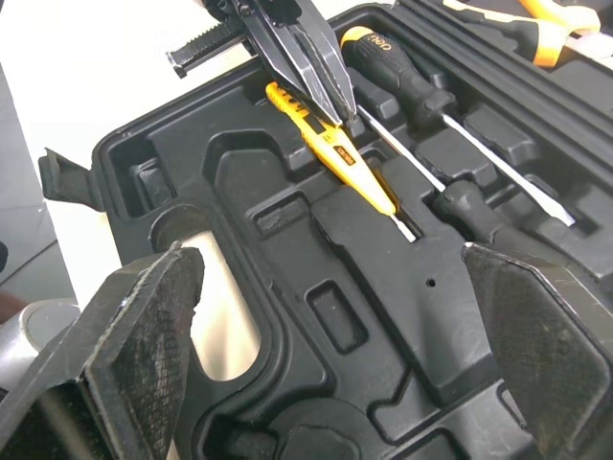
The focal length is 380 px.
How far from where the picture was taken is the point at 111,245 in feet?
0.579

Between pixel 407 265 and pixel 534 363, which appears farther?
pixel 407 265

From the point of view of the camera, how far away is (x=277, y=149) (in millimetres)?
186

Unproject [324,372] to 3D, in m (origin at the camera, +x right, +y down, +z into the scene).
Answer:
(0.006, 0.047, 0.126)

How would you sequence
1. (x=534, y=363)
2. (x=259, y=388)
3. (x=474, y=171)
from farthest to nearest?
1. (x=474, y=171)
2. (x=259, y=388)
3. (x=534, y=363)

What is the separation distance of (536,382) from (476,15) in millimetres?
191

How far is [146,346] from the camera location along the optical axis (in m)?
0.065

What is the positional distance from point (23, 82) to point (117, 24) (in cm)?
8.5

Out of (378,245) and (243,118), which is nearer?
(378,245)

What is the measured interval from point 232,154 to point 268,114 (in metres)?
0.028

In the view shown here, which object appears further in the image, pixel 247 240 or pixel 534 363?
pixel 247 240

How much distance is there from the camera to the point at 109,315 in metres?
0.062

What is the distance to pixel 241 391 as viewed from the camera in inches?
4.79

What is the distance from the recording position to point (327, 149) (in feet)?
0.576

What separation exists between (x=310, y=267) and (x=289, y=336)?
3.3cm

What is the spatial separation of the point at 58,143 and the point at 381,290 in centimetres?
21.7

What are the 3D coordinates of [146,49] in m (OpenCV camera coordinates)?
(-0.117, -0.133, 0.270)

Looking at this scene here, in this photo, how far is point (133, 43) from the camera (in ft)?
0.914

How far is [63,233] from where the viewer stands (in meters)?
0.187

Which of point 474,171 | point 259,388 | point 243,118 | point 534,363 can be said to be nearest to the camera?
point 534,363

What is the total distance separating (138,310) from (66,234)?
0.502 feet

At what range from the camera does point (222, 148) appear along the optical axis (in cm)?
19.7

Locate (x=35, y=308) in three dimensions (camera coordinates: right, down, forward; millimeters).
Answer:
(-253, 72, 347)
